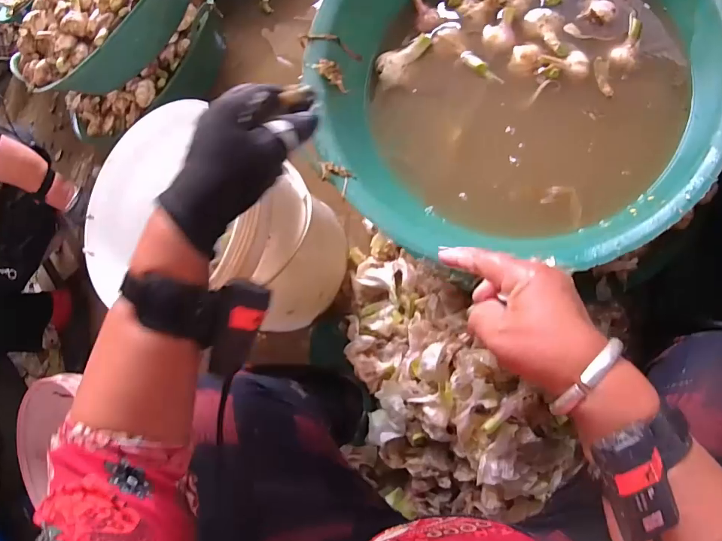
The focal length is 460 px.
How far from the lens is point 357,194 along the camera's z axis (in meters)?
0.490

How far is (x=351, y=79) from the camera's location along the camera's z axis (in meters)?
0.557

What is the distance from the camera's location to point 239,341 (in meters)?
0.317

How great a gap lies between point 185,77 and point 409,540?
98.8cm

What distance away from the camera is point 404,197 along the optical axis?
526 millimetres

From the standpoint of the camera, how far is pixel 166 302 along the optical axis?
273 mm

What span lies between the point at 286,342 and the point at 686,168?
73.2 cm

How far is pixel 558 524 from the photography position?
0.360 meters

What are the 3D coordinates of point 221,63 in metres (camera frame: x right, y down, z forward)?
(-0.374, -0.520, 1.072)

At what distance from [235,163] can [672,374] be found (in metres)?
0.355

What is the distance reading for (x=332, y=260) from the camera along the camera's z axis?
0.800m

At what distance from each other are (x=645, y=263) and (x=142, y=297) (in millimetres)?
549

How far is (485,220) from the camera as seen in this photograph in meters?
0.499

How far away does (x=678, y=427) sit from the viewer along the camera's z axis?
22.0cm

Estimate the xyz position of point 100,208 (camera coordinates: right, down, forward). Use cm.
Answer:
(-39.7, -7.6, 61.9)

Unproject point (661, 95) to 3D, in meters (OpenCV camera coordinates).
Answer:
(0.360, -0.195, 0.437)

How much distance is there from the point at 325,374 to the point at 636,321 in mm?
486

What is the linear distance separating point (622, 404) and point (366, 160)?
39.1cm
